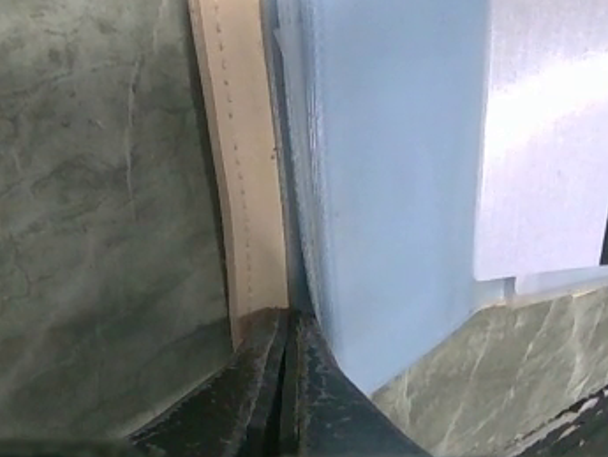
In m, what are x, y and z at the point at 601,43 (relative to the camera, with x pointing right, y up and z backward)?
(0.066, 0.041, -0.151)

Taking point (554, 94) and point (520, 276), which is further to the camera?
point (520, 276)

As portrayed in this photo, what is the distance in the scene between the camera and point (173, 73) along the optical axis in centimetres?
12.1

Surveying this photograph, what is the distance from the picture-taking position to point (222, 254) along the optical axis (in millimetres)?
141

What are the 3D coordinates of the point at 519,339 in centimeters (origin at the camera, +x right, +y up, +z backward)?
(6.8, -3.5, -21.5)

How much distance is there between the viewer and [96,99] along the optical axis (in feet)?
0.378

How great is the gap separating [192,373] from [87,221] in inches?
1.70

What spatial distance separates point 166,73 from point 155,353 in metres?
0.056

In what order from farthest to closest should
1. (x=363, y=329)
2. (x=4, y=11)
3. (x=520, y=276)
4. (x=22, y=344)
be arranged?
(x=520, y=276) → (x=363, y=329) → (x=22, y=344) → (x=4, y=11)

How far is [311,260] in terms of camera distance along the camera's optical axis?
13.9cm

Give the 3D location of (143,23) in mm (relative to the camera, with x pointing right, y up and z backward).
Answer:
(-26, 34, -115)

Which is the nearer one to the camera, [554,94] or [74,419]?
[74,419]

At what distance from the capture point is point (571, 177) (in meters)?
0.166

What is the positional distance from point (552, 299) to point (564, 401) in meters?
0.056

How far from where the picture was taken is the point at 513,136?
0.518 ft

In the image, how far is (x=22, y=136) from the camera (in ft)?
0.363

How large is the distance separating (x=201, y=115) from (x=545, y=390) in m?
0.169

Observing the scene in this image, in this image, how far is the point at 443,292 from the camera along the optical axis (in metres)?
0.166

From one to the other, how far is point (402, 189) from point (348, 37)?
3.6 centimetres

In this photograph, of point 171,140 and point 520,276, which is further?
point 520,276

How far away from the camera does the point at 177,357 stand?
143 millimetres

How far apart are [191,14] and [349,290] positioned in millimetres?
63

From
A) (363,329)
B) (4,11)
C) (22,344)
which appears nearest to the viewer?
(4,11)
